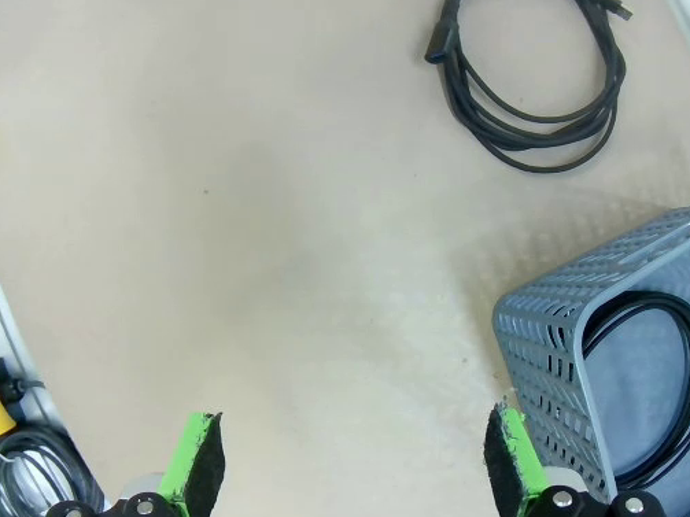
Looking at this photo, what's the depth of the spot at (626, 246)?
29.3 centimeters
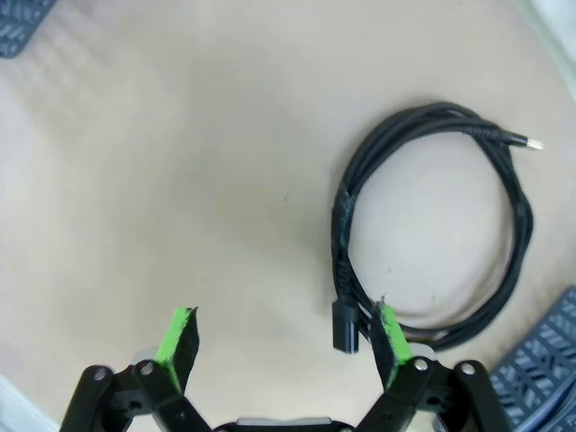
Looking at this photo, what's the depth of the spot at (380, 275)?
20.9 centimeters
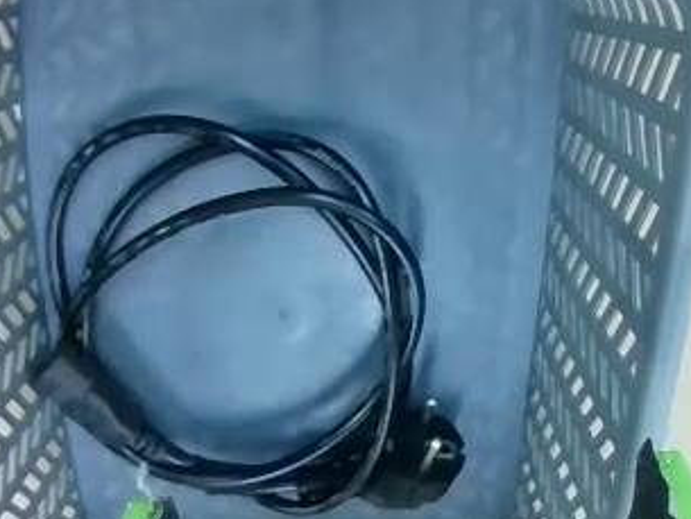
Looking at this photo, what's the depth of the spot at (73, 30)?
28.7 centimeters
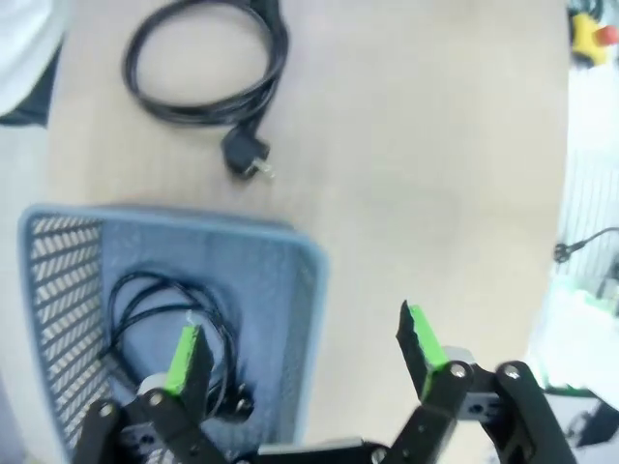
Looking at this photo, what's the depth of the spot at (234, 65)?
29.9 centimeters
